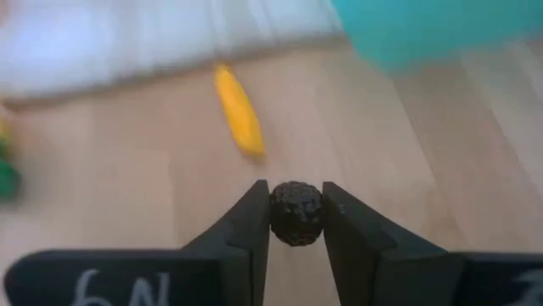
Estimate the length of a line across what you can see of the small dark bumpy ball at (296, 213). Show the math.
Actual span ~ 2.3 cm
Edges: (296, 182), (296, 246)
Span in the image = 246 - 182 = 64 px
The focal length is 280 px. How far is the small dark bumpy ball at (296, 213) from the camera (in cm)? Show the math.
Distance from the camera = focal length * actual span / span in the image = 280 * 2.3 / 64 = 10.1 cm
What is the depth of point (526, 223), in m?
0.140
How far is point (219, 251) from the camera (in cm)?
5.8
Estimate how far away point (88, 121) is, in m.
0.177
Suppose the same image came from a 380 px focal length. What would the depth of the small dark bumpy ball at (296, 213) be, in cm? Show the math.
Distance from the camera = focal length * actual span / span in the image = 380 * 2.3 / 64 = 13.7 cm
